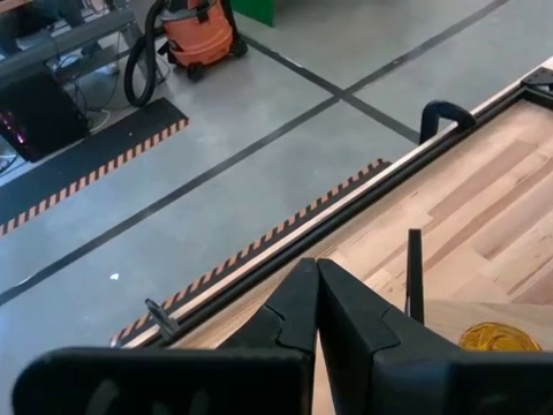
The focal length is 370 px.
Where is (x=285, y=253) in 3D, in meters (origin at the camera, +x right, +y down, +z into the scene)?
(0.014, 0.069, 0.569)

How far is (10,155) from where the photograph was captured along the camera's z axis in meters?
2.729

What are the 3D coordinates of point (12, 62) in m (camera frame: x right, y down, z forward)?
(-1.665, -0.912, 2.377)

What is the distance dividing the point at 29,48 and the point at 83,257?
4.945ft

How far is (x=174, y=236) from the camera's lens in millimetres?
1859

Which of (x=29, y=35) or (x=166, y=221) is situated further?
(x=29, y=35)

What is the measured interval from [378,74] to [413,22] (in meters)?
0.705

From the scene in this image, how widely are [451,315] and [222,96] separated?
245.5 centimetres

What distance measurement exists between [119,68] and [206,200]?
166.3 centimetres

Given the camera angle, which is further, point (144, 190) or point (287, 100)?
point (287, 100)

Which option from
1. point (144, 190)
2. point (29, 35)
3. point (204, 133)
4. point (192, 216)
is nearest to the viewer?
point (192, 216)

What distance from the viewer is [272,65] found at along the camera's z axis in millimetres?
2770

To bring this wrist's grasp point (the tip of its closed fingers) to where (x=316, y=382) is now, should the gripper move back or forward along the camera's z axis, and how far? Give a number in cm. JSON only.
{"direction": "forward", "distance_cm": 34.0}

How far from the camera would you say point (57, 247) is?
6.547 ft

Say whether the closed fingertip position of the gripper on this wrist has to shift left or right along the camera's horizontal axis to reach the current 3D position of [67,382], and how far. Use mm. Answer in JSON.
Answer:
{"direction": "left", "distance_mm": 32}

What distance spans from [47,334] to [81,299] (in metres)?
0.192

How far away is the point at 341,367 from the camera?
0.076m

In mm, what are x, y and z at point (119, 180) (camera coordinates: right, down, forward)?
(-940, -162, 2253)

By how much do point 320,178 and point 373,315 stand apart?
1.851m

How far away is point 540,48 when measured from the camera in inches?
87.35

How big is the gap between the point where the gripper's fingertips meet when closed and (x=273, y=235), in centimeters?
161.9

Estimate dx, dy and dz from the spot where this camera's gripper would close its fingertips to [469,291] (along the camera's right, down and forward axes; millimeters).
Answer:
(240, 89, 369)

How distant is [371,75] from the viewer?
94.81 inches

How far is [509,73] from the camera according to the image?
6.986ft

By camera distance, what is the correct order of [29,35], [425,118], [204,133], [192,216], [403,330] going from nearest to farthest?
[403,330] → [425,118] → [192,216] → [204,133] → [29,35]

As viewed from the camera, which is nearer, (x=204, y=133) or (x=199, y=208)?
(x=199, y=208)

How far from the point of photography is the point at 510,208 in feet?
1.787
